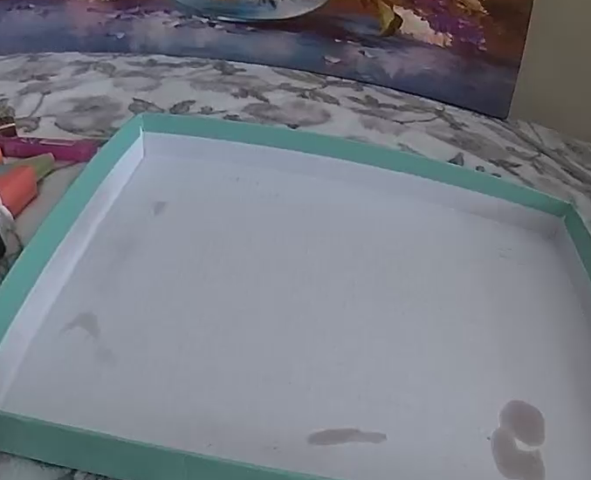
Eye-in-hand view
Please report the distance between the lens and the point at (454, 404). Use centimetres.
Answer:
roughly 21.9 centimeters
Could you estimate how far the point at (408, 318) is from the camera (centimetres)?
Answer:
roughly 25.8 centimeters
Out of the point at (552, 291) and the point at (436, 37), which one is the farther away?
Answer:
the point at (436, 37)
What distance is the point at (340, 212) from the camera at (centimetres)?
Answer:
roughly 32.1 centimeters
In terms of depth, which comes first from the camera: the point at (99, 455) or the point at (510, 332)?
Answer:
the point at (99, 455)
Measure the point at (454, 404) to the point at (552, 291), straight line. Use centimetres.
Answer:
roughly 12.9 centimeters
